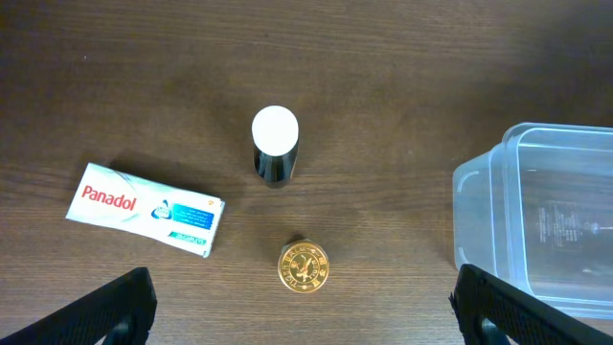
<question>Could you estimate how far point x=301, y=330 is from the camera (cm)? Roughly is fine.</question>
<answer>approximately 28 cm</answer>
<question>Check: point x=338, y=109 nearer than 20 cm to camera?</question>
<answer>no</answer>
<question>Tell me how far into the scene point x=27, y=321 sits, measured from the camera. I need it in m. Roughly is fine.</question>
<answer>approximately 0.27 m</answer>
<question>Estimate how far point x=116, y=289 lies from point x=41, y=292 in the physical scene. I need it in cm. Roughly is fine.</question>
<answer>approximately 28 cm</answer>
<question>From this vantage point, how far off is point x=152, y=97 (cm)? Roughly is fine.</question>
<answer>approximately 31 cm</answer>
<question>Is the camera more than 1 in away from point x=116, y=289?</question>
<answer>yes</answer>
